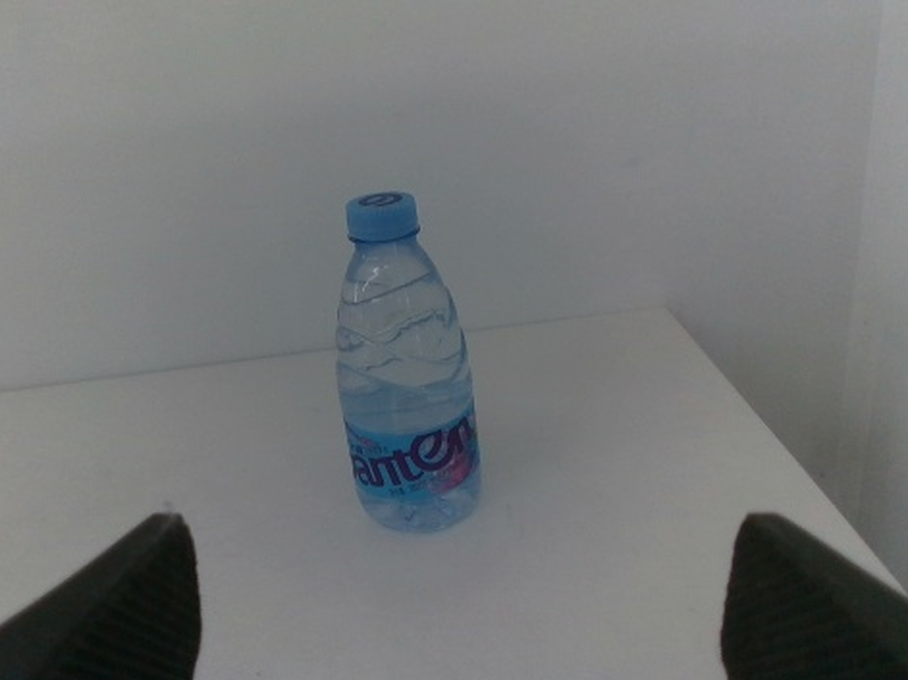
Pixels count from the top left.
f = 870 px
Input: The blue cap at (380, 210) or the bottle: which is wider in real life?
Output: the bottle
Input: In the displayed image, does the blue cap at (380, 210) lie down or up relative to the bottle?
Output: up
